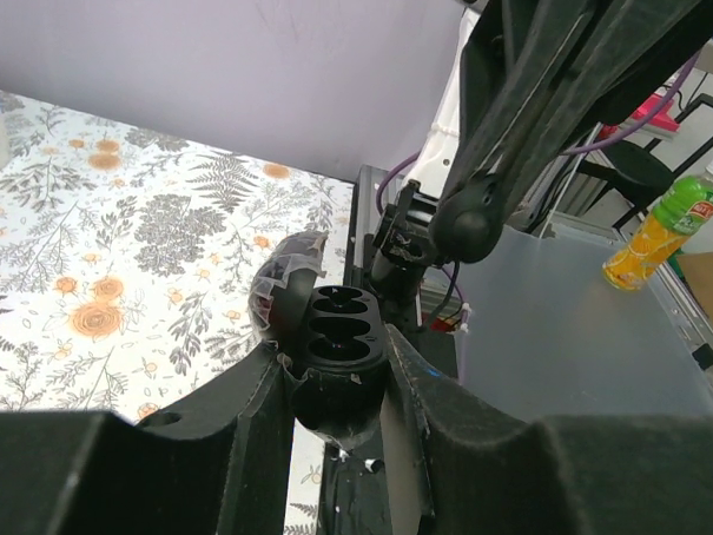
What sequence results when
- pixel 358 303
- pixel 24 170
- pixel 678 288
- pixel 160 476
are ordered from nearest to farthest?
pixel 160 476, pixel 358 303, pixel 24 170, pixel 678 288

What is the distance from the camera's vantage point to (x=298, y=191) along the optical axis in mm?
691

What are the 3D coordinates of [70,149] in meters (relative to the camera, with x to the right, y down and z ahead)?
(-0.390, -0.161, 0.614)

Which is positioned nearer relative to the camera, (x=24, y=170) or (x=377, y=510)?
(x=377, y=510)

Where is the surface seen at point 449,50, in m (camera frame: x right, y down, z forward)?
(0.131, -0.305, 0.656)

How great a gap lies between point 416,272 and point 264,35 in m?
0.408

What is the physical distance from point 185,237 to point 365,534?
14.84 inches

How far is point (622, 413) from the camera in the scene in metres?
0.544

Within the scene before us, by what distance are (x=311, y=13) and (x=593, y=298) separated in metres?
0.578

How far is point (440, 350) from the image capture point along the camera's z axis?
0.529 meters

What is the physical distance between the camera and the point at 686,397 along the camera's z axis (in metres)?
0.597

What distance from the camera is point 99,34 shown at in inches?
25.80

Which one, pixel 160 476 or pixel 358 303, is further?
pixel 358 303

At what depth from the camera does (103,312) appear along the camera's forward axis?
43.9 centimetres

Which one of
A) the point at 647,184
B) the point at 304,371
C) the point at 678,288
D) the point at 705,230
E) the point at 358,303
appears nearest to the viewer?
the point at 304,371

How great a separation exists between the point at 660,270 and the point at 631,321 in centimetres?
20.9

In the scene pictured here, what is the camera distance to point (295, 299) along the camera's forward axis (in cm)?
11.1

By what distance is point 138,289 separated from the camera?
472 mm

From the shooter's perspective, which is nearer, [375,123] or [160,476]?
[160,476]

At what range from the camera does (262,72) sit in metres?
0.684

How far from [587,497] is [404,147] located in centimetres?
75.7

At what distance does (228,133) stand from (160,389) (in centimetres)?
47.7

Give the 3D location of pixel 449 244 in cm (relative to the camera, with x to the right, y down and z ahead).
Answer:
(2.1, -0.5, 10.8)
